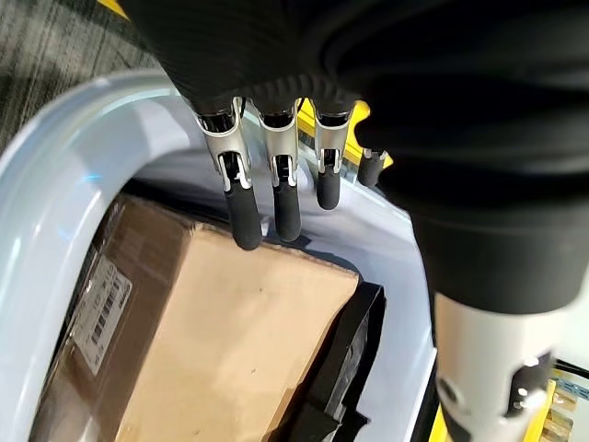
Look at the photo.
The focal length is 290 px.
Seen from the camera, the surface at (x=520, y=396) lies at a depth of 68 mm.
The scene depth at the surface at (x=261, y=296) is 231 mm.
The distance between the lens and the surface at (x=189, y=113) is 142 mm.
Between the surface at (x=449, y=361) and the surface at (x=109, y=337), the one more in the foreground is the surface at (x=449, y=361).
The surface at (x=172, y=47) is at a depth of 71 mm.
Relative to the camera, the surface at (x=268, y=46) sits at a depth of 65 mm.
